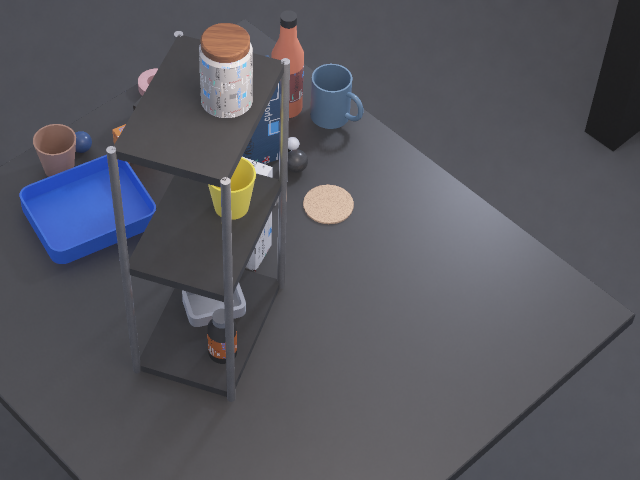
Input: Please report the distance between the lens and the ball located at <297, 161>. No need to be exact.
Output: Depth: 2.6 m.
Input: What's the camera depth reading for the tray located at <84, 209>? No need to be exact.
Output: Looks like 2.5 m.
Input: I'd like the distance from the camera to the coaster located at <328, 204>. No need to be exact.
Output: 2.6 m.
